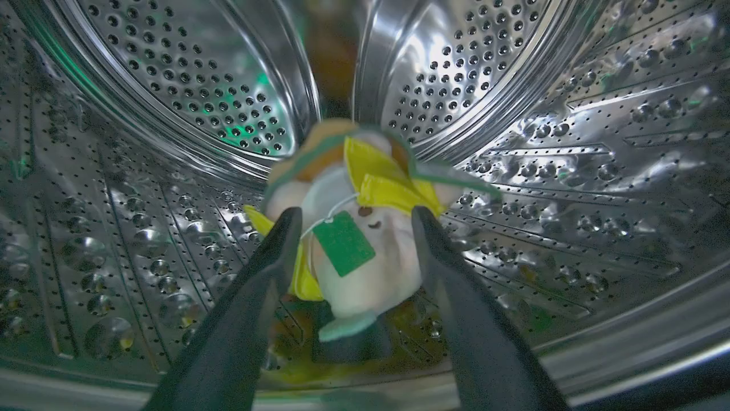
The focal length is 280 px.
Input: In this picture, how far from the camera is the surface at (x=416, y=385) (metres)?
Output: 0.112 metres
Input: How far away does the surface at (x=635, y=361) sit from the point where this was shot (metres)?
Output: 0.086 metres
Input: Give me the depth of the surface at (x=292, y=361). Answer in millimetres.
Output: 127 millimetres
